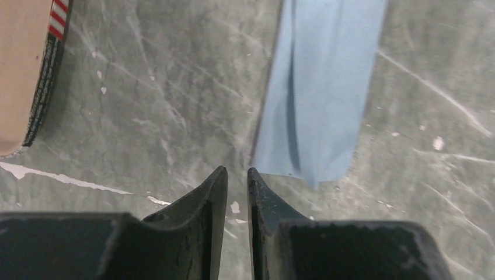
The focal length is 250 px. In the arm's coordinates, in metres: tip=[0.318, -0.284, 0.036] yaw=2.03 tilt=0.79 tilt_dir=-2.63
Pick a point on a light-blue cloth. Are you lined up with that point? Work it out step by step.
Light-blue cloth: at (328, 28)
Going straight down, the gripper lands at: (240, 163)
Error right in the picture ≈ 0.056 m
Error up in the picture ≈ 0.087 m
Picture right, in the arm's axes = (cos(yaw), sin(yaw)) = (cos(2.03), sin(2.03)) = (-0.443, 0.896)
Picture up, in the arm's axes = (-sin(yaw), cos(yaw)) = (-0.896, -0.443)
Move = error right × picture right + error up × picture up = 0.056 × (-0.443, 0.896) + 0.087 × (-0.896, -0.443) = (-0.103, 0.012) m
New position = tip + move = (0.318, -0.284) + (-0.103, 0.012) = (0.215, -0.272) m
Distance to move = √((-0.103)² + 0.012²) = 0.104 m
Lined up (within 0.02 m)? 0.104 ≥ 0.02, so no
